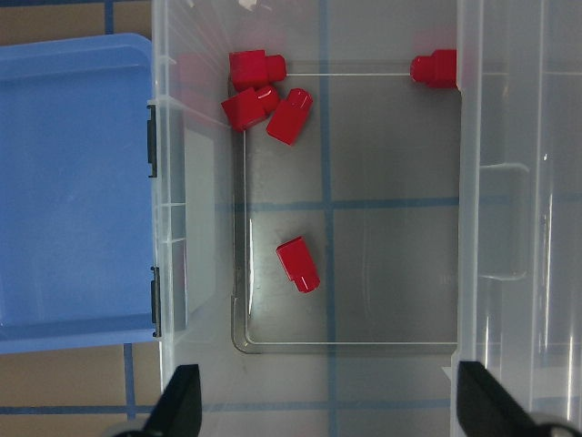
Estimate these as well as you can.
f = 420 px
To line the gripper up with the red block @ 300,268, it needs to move seven millimetres to the left.
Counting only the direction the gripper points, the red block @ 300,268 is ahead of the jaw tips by two hundred eighty-one millimetres.
